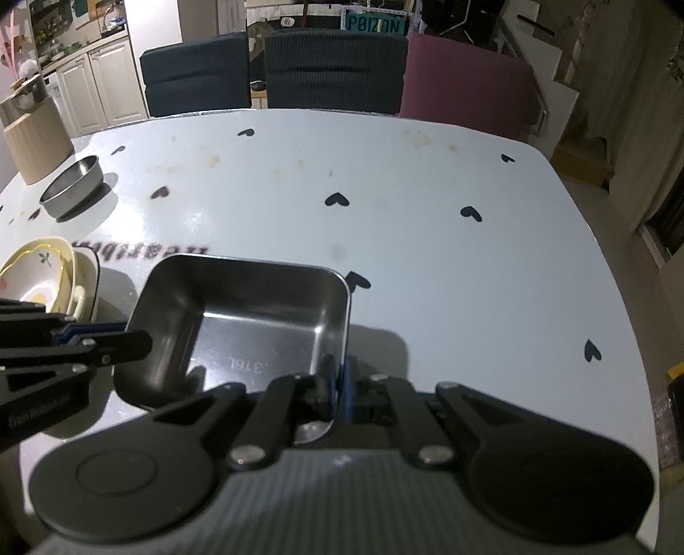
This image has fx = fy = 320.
Q1. Tell me which of the spot at pixel (147,241) and the spot at pixel (183,348) is more distant from the lens.
A1. the spot at pixel (147,241)

Q2. how far away is the spot at pixel (607,296) from the spot at pixel (147,241)
Give it in inches. Round it.
A2. 21 inches

Q3. Depth of the spot at pixel (404,77) from the viewer, in inches? Round it.
A3. 27 inches

Q4. Guess how far the spot at pixel (313,119) is from the lens. Give it in inches. Round it.
A4. 18 inches

Q5. The spot at pixel (607,296) — depth, in inches? Round it.
A5. 11 inches

Q6. Is the spot at pixel (88,269) more in the foreground than the spot at pixel (561,173)? Write 1 for yes and 0 for no.
A6. 1

